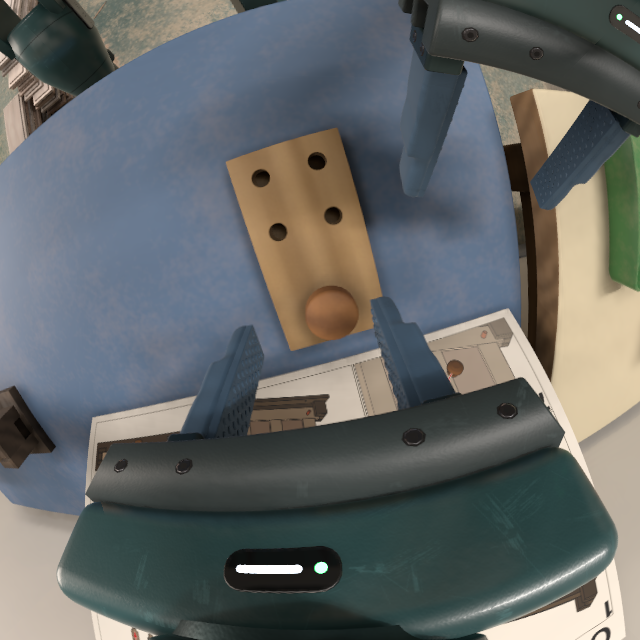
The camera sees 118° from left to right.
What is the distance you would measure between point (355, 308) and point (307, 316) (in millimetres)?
28

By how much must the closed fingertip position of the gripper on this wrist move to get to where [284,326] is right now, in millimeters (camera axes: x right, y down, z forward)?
(-22, 0, 60)

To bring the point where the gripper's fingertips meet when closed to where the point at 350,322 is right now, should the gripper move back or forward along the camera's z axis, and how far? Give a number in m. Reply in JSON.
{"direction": "forward", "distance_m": 0.030}

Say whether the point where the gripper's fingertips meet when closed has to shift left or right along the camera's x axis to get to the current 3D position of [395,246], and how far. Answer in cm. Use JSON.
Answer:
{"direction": "right", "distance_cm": 5.7}

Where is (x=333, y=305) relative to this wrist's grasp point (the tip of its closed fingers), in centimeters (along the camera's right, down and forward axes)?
(1.0, -1.3, 2.4)

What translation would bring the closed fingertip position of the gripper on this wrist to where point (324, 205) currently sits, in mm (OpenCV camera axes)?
(5, -75, 31)

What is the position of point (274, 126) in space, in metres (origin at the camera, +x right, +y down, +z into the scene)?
(-0.030, -0.129, 0.179)

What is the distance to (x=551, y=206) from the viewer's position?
0.132 m

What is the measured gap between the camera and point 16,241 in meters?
0.189

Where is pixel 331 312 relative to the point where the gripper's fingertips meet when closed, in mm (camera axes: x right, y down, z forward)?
(9, -9, 26)

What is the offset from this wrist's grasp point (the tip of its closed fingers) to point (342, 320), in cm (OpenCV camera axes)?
(1.6, -0.4, 2.8)

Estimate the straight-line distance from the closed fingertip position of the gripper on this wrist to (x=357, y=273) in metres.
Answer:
0.065

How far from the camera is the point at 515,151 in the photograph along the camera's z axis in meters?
0.220

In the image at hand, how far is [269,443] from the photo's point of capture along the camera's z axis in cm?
6.3

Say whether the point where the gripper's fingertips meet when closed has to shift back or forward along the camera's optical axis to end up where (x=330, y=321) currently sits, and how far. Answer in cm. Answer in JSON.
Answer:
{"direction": "forward", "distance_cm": 2.8}

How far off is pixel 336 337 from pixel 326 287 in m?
0.031

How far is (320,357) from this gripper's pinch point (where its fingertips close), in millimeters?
97

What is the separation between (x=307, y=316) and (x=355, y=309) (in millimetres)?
28

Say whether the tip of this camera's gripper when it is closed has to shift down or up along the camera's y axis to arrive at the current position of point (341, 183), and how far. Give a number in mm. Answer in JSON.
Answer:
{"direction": "up", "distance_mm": 88}

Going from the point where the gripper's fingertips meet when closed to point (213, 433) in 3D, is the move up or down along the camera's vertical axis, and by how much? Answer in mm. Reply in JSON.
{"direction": "down", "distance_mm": 30}
